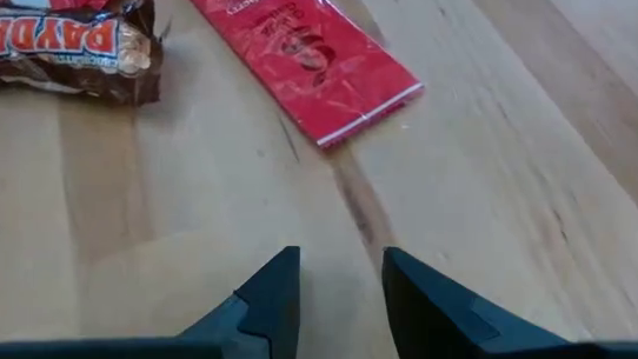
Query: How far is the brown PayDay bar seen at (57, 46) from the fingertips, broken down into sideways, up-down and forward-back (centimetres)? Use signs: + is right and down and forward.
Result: [-9.9, -5.9, 4.5]
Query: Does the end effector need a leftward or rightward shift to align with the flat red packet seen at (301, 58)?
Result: left
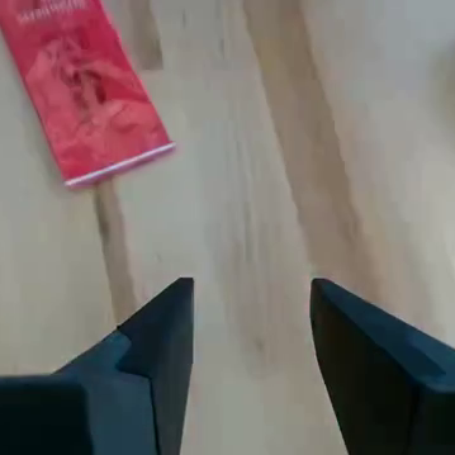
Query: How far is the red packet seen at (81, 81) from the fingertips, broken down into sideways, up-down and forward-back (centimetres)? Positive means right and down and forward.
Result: [-7.2, -5.3, 9.3]
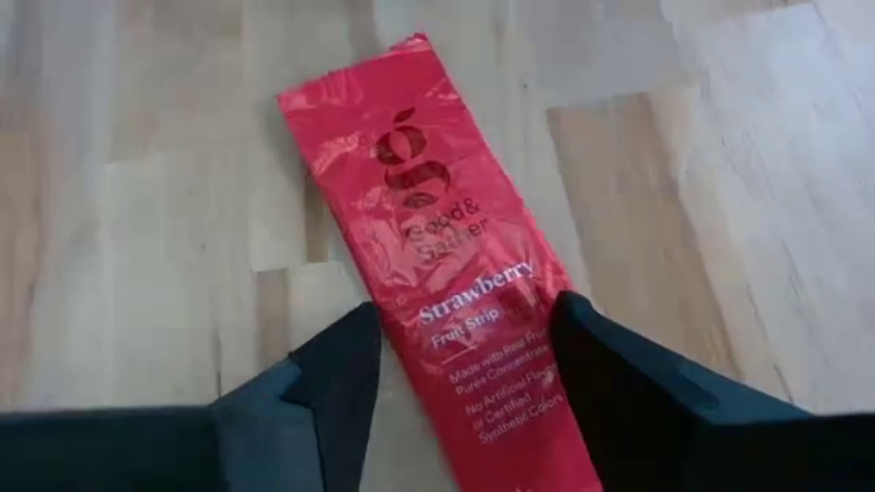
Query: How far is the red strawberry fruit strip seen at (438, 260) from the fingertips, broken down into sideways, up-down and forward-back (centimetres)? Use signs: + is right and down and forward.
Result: [-1.0, -1.2, 1.0]
